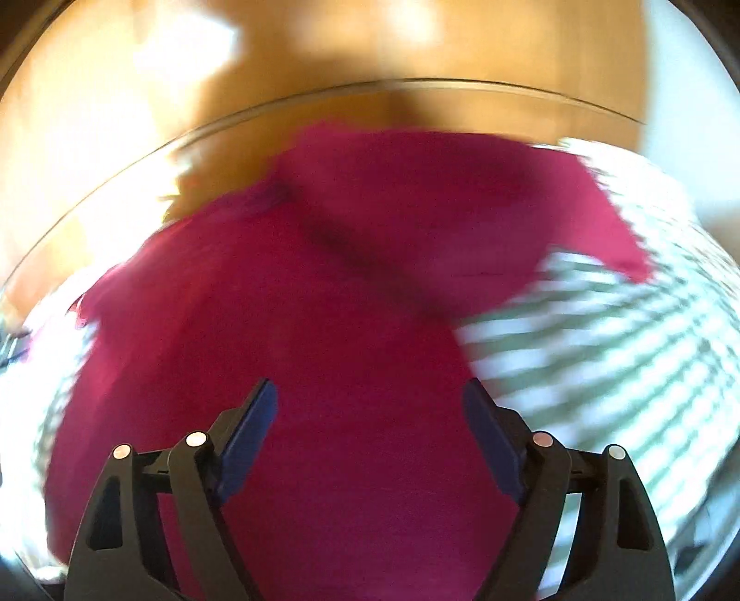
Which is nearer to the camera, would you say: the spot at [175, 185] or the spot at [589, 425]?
the spot at [589, 425]
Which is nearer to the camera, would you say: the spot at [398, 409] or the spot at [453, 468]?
the spot at [453, 468]
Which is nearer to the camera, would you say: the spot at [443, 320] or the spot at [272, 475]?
the spot at [272, 475]
